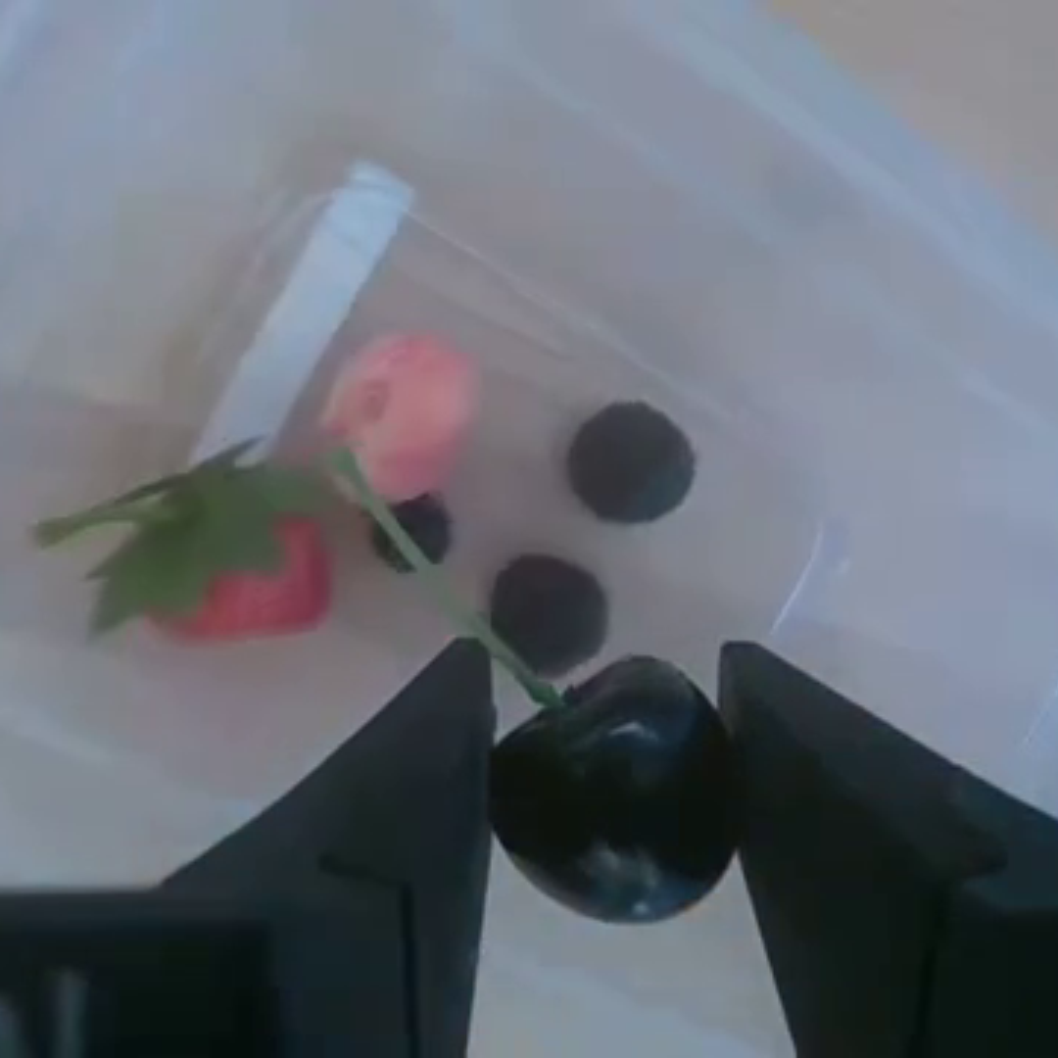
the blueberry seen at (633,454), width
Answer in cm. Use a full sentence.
A gripper closing on the blueberry seen at (633,454) needs an opening of about 2.3 cm.
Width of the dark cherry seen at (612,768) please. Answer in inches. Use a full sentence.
Measured across, the dark cherry seen at (612,768) comes to 0.9 in.
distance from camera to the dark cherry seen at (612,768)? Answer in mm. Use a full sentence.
In camera coordinates, the dark cherry seen at (612,768) has a depth of 89 mm.
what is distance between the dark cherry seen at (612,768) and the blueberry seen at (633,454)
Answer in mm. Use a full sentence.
Going straight from the dark cherry seen at (612,768) to the blueberry seen at (633,454) covers 92 mm.
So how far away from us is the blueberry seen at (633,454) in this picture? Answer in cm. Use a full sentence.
In camera coordinates, the blueberry seen at (633,454) has a depth of 17.3 cm.
